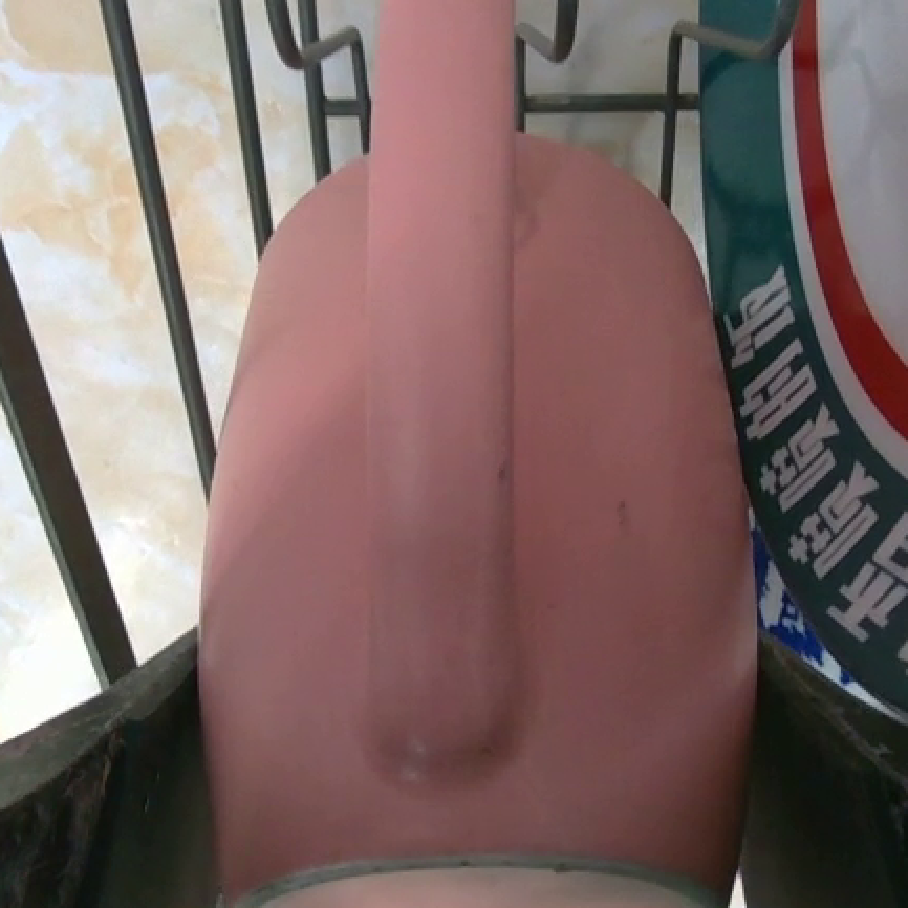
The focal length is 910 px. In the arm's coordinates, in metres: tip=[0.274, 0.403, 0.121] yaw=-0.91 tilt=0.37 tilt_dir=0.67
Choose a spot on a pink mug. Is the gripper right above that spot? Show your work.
Pink mug: pixel (462, 525)
Where the gripper would land: (490, 634)
Offset right in the image ≈ -0.002 m
Offset up in the image ≈ 0.050 m
Image right, in the arm's axes = (cos(yaw), sin(yaw)) = (cos(-0.91), sin(-0.91)) = (0.614, -0.790)
Image up, in the arm's axes = (-sin(yaw), cos(yaw)) = (0.790, 0.614)
Move = offset right × image right + offset up × image up = -0.002 × (0.614, -0.790) + 0.050 × (0.790, 0.614) = (0.038, 0.032) m
Goal = tip + move = (0.274, 0.403) + (0.038, 0.032) = (0.312, 0.435) m
Distance to move = √(0.038² + 0.032²) = 0.050 m
Lined up (within 0.02 m)? 0.050 ≥ 0.02, so no
